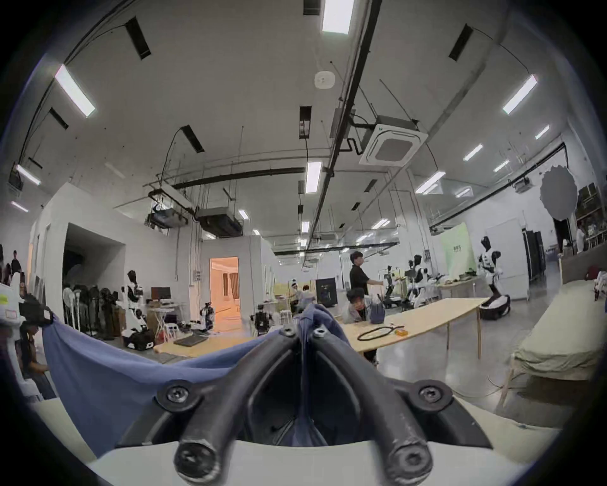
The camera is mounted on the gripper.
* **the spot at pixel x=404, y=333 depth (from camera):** 1.15 m.
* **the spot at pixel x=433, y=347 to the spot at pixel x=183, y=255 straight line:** 6.95 m.
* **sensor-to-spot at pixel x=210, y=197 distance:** 7.00 m.
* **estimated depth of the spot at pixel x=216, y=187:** 6.54 m.
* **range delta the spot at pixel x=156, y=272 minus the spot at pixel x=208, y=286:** -1.40 m.
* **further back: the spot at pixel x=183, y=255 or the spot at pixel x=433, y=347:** The spot at pixel x=183, y=255.
